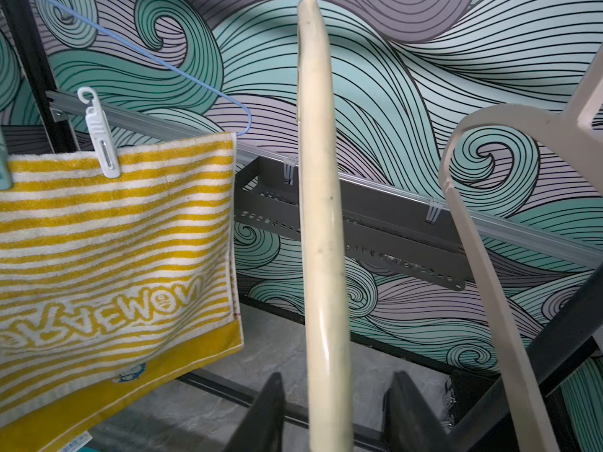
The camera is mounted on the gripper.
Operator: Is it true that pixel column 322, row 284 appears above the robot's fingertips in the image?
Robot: Yes
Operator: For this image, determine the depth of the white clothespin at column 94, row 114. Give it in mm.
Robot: 247 millimeters
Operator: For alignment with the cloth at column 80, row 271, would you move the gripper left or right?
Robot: Left
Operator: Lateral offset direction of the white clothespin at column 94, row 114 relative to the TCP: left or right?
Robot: Left
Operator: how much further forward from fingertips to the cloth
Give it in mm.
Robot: 181 millimeters
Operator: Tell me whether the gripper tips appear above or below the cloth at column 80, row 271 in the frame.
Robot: Below
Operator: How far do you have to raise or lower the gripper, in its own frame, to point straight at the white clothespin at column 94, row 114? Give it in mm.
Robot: Up: 61 millimeters
